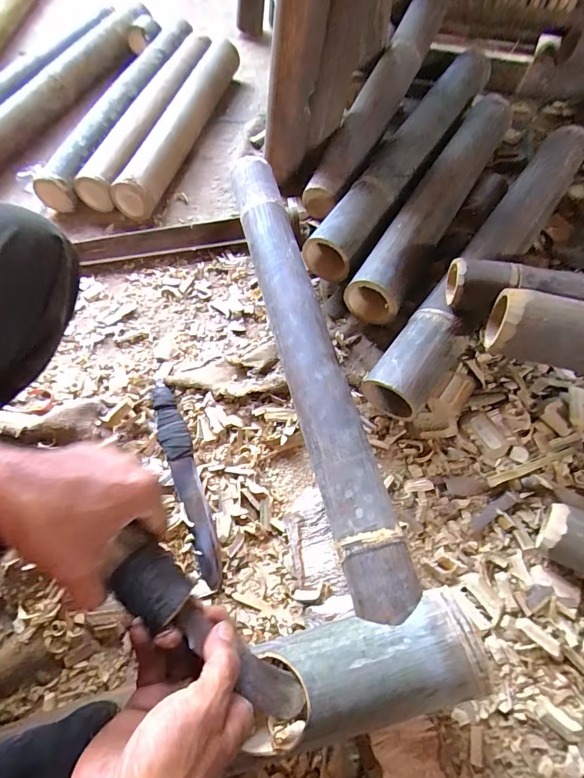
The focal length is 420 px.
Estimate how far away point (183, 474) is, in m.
0.512
